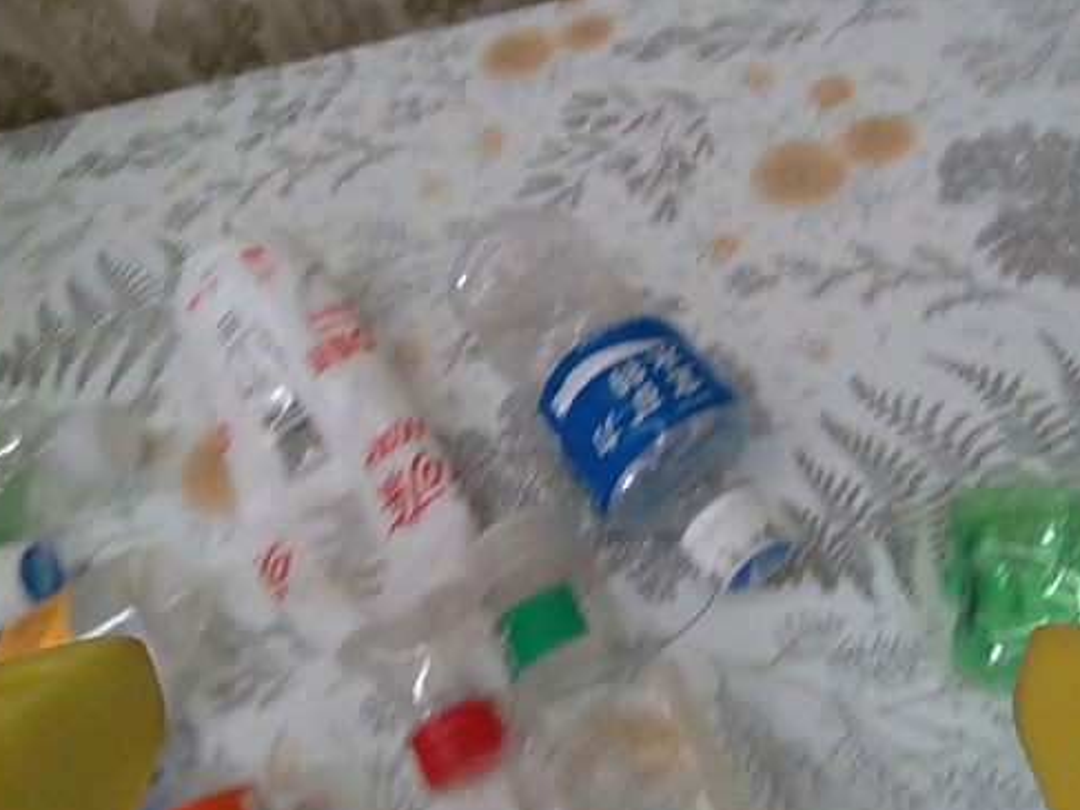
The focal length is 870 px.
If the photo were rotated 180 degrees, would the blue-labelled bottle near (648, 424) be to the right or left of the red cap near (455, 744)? Left
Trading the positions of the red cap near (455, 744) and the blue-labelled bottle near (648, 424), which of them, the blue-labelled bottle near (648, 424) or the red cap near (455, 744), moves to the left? The blue-labelled bottle
